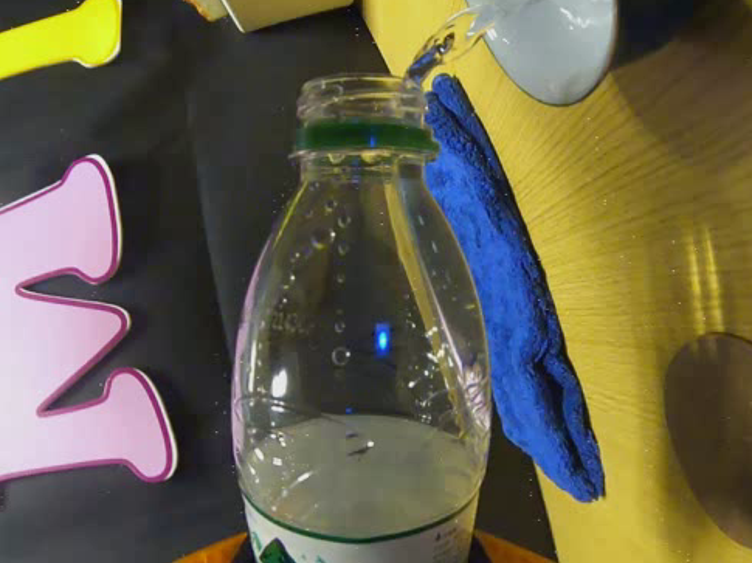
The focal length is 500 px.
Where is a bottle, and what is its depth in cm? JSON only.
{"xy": [363, 362], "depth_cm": 9.5}
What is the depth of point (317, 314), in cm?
9.6
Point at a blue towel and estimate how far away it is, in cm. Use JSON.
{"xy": [535, 385], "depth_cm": 31.6}
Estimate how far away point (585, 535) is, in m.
0.357
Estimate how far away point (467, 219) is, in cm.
33.5
